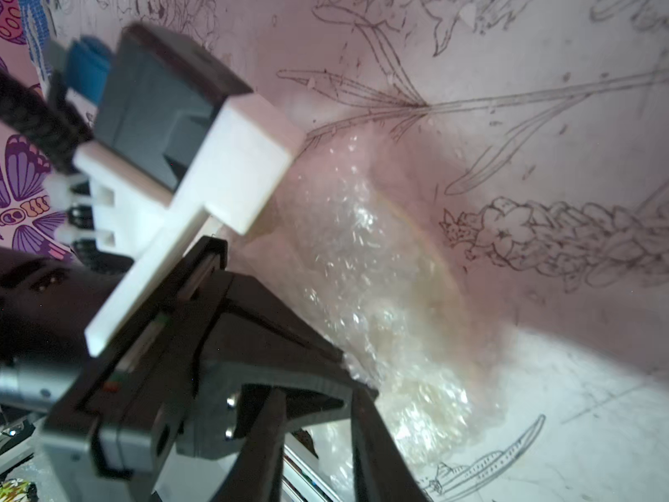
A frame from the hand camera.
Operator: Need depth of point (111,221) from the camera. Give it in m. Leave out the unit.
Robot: 0.081
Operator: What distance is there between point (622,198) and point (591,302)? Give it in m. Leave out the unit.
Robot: 0.033
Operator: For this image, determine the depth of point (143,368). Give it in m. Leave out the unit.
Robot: 0.081
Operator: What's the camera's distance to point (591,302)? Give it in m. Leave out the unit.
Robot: 0.101
